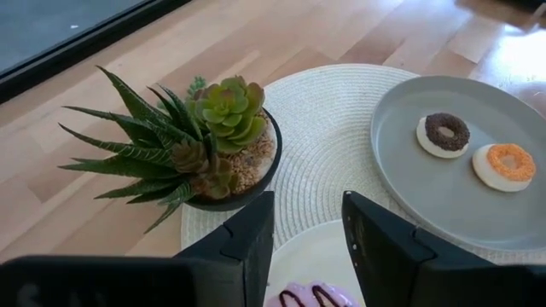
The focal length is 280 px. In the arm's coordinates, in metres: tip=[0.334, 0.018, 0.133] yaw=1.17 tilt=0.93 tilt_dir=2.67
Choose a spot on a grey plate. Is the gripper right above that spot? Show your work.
Grey plate: pixel (493, 218)
Going straight down, the gripper lands at: (274, 270)
Offset right in the picture ≈ 0.200 m
Offset up in the picture ≈ 0.045 m
Picture right, in the arm's axes = (cos(yaw), sin(yaw)) = (cos(1.17), sin(1.17)) = (0.390, 0.921)
Picture up, in the arm's axes = (-sin(yaw), cos(yaw)) = (-0.921, 0.390)
Move = offset right × picture right + offset up × picture up = 0.200 × (0.390, 0.921) + 0.045 × (-0.921, 0.390) = (0.037, 0.202) m
New position = tip + move = (0.334, 0.018) + (0.037, 0.202) = (0.371, 0.220) m
Distance to move = √(0.037² + 0.202²) = 0.205 m
Lined up (within 0.02 m)? 0.205 ≥ 0.02, so no
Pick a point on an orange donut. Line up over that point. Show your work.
Orange donut: pixel (518, 171)
Going straight down, the gripper lands at: (274, 270)
Offset right in the picture ≈ 0.223 m
Offset up in the picture ≈ 0.081 m
Picture right, in the arm's axes = (cos(yaw), sin(yaw)) = (cos(1.17), sin(1.17)) = (0.390, 0.921)
Picture up, in the arm's axes = (-sin(yaw), cos(yaw)) = (-0.921, 0.390)
Move = offset right × picture right + offset up × picture up = 0.223 × (0.390, 0.921) + 0.081 × (-0.921, 0.390) = (0.012, 0.237) m
New position = tip + move = (0.334, 0.018) + (0.012, 0.237) = (0.346, 0.255) m
Distance to move = √(0.012² + 0.237²) = 0.237 m
Lined up before the move (within 0.02 m)? 0.237 ≥ 0.02, so no
